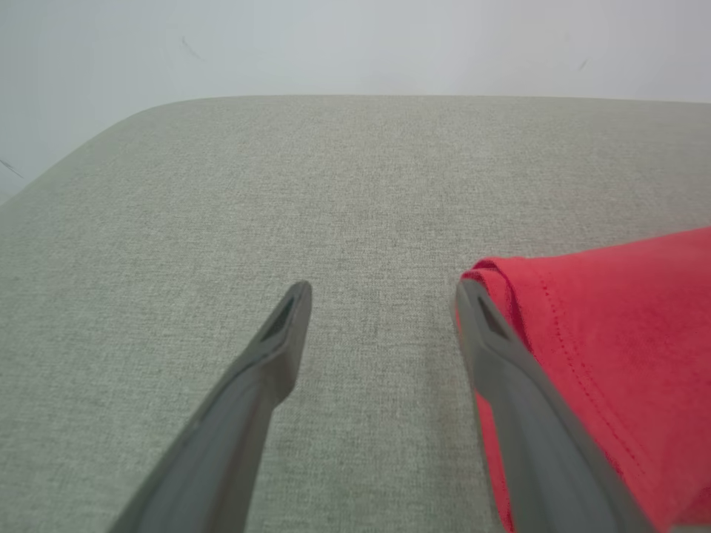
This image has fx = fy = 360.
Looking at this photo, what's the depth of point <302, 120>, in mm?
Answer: 335 millimetres
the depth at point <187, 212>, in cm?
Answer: 23.4 centimetres
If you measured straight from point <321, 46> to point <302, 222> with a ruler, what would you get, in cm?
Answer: 45.4 centimetres
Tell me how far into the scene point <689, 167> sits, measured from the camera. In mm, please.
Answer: 234 millimetres
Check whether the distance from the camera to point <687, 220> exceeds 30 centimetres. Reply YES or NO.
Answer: NO
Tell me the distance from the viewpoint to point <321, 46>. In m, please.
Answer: 0.549 metres
